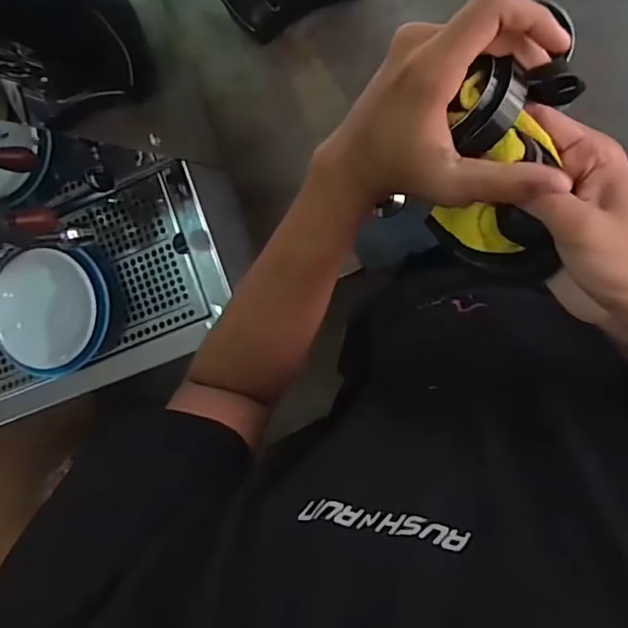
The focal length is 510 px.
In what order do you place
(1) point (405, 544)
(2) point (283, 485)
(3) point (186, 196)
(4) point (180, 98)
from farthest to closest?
(4) point (180, 98), (3) point (186, 196), (2) point (283, 485), (1) point (405, 544)

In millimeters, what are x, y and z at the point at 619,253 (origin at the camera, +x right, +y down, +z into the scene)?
(155, -30, 238)

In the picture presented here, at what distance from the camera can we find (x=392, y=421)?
29.8cm

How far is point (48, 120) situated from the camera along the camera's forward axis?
735 mm

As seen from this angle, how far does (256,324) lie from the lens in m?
0.403

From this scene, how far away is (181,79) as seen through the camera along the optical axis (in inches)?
28.23

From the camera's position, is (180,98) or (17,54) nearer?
(17,54)

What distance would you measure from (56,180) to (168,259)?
17.2 cm

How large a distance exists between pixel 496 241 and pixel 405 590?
6.84 inches

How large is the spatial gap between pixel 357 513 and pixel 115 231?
0.503 metres

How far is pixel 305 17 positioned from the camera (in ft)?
2.094

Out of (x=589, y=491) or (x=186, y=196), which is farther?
(x=186, y=196)

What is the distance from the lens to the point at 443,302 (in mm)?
485

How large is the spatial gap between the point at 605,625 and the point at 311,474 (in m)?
0.134

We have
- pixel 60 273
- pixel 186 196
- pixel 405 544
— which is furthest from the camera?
pixel 60 273

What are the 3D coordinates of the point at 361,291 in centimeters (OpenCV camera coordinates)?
(6.4, -3.3, 65.6)

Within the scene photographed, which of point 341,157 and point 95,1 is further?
point 95,1

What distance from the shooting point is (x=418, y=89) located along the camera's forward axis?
0.235 meters

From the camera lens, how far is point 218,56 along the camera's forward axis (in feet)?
2.342

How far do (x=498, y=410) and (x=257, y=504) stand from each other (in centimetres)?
13.4

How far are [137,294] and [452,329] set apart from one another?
39.4 cm

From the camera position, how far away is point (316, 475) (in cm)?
26.6

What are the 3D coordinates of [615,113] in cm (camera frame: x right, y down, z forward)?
(38.0, -25.1, 56.4)
